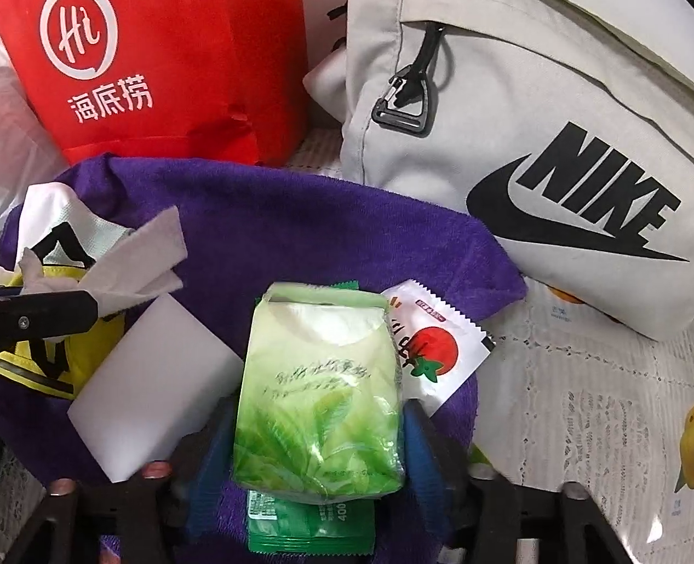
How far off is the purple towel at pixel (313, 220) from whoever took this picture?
7.6 in
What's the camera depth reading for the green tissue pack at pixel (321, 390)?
4.2 in
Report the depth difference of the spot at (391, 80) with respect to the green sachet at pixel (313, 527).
2.1 in
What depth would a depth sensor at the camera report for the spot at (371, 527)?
3.9 in
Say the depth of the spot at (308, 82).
7.8 in
